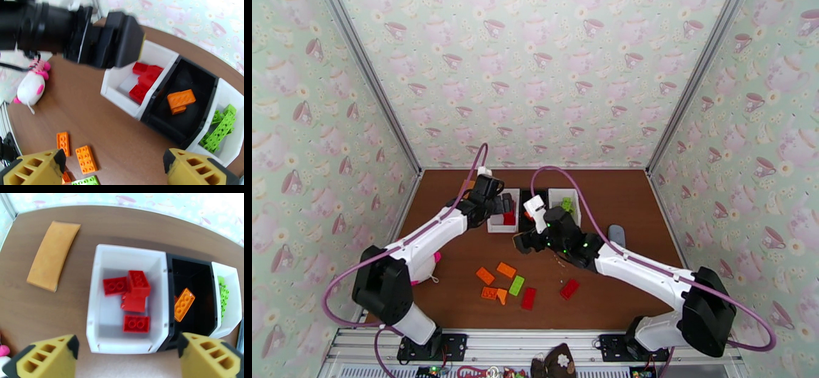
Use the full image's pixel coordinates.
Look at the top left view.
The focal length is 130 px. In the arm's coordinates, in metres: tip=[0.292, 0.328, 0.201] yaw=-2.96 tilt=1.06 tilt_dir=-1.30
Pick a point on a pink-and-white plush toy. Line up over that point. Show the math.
Pink-and-white plush toy: pixel (30, 86)
Spot straight below the gripper: (132, 163)
Error right in the image ≈ -0.303 m
Error up in the image ≈ 0.197 m
Image right, in the arm's axes = (cos(yaw), sin(yaw)) = (cos(-2.96), sin(-2.96)) = (-0.984, -0.181)
Image up, in the arm's axes = (-sin(yaw), cos(yaw)) = (0.181, -0.984)
Move = error right × image right + error up × image up = -0.303 × (-0.984, -0.181) + 0.197 × (0.181, -0.984) = (0.334, -0.139) m
Goal = tip + move = (0.292, 0.328) + (0.334, -0.139) = (0.626, 0.189) m
Distance to move = √(0.334² + (-0.139)²) = 0.362 m
Lined up to begin with (within 0.02 m)? 0.362 ≥ 0.02, so no
